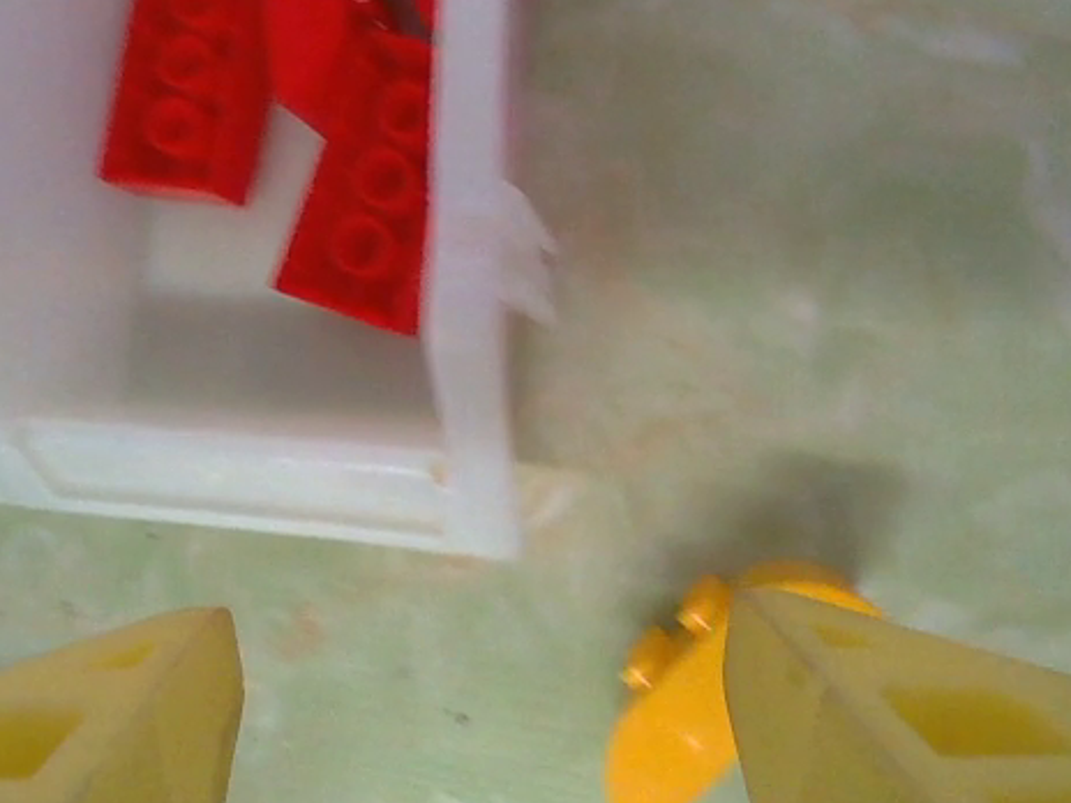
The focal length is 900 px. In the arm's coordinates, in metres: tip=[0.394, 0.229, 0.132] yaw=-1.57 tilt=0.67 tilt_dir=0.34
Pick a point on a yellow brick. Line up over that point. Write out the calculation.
Yellow brick: at (677, 751)
Where the gripper would land: (611, 541)
Offset right in the image ≈ 0.014 m
Offset up in the image ≈ -0.035 m
Image right, in the arm's axes = (cos(yaw), sin(yaw)) = (cos(-1.57), sin(-1.57)) = (0.001, -1.000)
Image up, in the arm's axes = (-sin(yaw), cos(yaw)) = (1.000, 0.001)
Move = offset right * image right + offset up * image up = 0.014 * (0.001, -1.000) + (-0.035) * (1.000, 0.001) = (-0.035, -0.014) m
Target = tip + move = (0.394, 0.229) + (-0.035, -0.014) = (0.359, 0.215) m
Length of the move = sqrt((-0.035)^2 + (-0.014)^2) = 0.038 m
Lined up before moving (within 0.02 m)? 0.038 >= 0.02, so no
